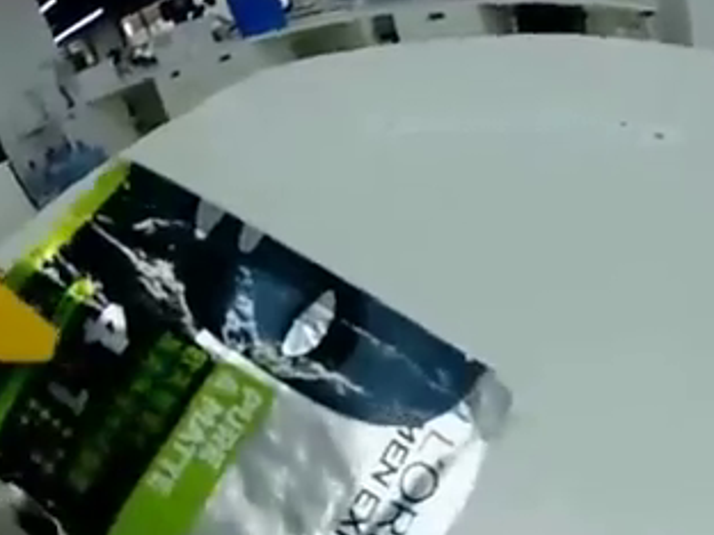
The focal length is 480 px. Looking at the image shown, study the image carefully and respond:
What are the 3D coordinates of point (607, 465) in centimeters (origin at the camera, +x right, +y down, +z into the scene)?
(7.6, 5.4, 11.9)

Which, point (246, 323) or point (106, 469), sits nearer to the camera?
point (106, 469)

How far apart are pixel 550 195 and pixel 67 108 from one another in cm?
399.6

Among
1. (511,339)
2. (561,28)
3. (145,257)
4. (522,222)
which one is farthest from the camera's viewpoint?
(561,28)

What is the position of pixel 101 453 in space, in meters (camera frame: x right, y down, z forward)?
(-0.070, 0.049, 0.110)

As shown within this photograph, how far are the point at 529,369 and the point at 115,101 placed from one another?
3814 mm

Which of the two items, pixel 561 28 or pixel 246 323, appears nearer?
pixel 246 323

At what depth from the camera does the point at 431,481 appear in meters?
0.12

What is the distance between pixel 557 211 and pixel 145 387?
0.21 meters

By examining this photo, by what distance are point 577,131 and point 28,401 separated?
14.67 inches

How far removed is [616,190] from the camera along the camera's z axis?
24.8cm

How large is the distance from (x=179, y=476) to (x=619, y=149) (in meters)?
0.33

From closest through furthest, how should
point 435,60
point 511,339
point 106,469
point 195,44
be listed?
point 106,469
point 511,339
point 435,60
point 195,44

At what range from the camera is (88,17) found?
399.9 cm

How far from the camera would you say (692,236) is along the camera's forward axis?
0.20m

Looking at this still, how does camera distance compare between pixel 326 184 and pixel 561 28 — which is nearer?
pixel 326 184

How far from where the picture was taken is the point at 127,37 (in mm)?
4245

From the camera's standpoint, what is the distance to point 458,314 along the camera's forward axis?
18.8 cm

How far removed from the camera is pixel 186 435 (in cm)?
11.8

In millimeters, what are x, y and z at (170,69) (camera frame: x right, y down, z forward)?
(-1063, -1245, 2577)

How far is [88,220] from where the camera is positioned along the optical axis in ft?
0.44

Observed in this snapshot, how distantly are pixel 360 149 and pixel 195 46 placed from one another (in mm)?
2854

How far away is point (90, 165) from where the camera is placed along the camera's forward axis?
9.969ft
